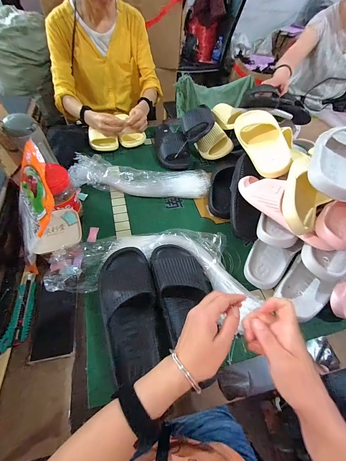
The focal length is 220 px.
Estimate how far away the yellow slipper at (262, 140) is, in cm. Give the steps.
Edge pixels: (246, 111), (282, 175)
Actual size across the view ≈ 20.8 cm
Apparent size = √((282 - 246)² + (175 - 111)²) = 73 px
Distance = focal length × actual size / apparent size = 220 × 20.8 / 73 = 62.7 cm
